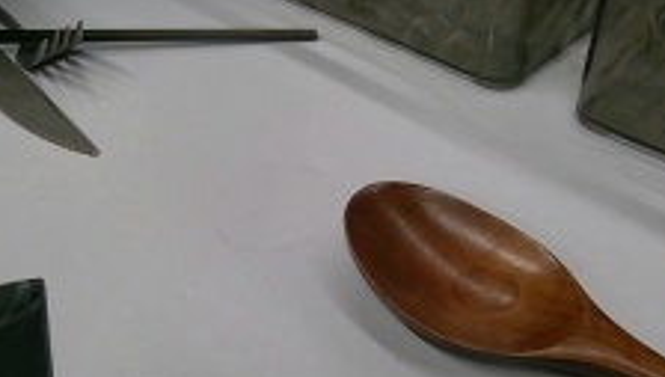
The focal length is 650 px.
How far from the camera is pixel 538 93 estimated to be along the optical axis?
234mm

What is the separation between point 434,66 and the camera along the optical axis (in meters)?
0.251

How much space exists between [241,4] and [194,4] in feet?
0.078

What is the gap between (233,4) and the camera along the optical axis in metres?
0.304

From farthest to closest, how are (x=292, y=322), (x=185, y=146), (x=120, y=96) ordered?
1. (x=120, y=96)
2. (x=185, y=146)
3. (x=292, y=322)

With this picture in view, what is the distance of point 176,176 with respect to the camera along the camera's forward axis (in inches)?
8.52

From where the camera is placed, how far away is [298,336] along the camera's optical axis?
16.4 centimetres

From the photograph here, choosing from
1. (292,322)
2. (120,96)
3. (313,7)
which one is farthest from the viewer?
(313,7)

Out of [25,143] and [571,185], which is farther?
[25,143]

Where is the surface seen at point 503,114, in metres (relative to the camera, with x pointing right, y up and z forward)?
(0.057, 0.025, 0.226)

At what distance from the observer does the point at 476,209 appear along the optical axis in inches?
6.55

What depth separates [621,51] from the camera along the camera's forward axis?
0.199 metres

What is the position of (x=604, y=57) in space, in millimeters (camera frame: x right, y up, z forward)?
(81, 39, 204)

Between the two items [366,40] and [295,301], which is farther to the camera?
[366,40]

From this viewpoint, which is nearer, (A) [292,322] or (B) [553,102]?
(A) [292,322]

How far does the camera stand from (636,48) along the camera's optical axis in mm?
196

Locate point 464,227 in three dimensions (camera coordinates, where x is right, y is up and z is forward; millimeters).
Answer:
(33, -10, 165)

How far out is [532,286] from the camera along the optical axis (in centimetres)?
15.5

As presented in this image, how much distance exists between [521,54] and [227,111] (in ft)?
0.347

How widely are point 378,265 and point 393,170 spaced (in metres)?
0.052

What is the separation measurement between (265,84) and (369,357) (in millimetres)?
131

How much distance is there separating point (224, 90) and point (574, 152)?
12.8 cm
